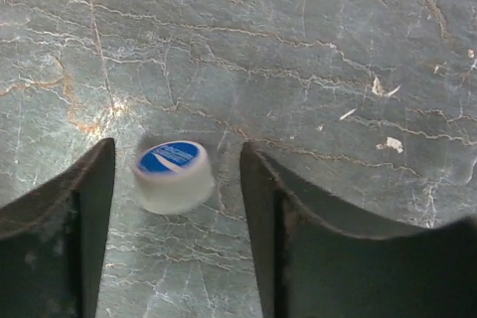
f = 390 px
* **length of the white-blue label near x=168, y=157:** 0.02 m
